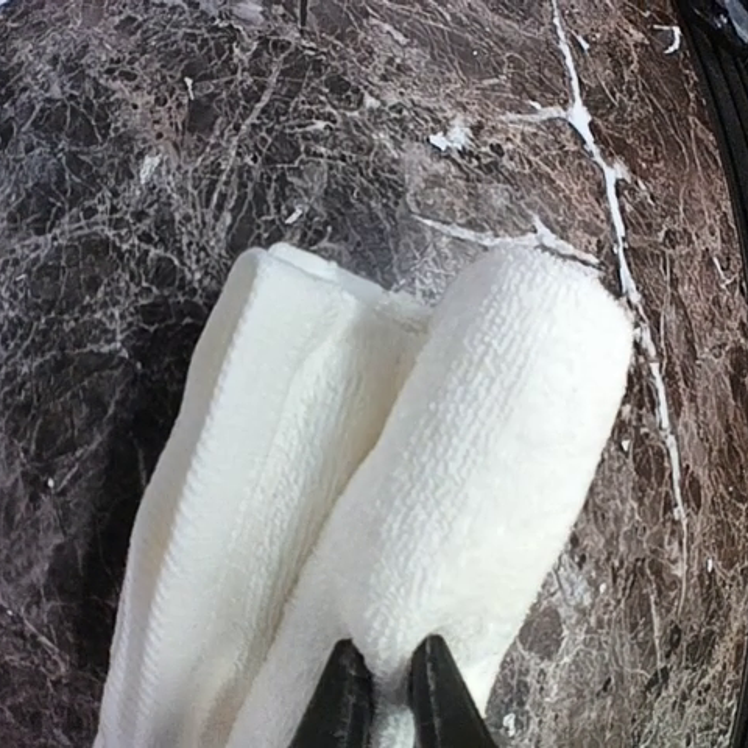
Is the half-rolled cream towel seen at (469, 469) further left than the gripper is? no
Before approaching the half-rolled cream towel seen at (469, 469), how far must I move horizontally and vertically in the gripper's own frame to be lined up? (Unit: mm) right: 12 millimetres / up: 39 millimetres
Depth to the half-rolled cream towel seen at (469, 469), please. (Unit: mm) roughly 84 millimetres
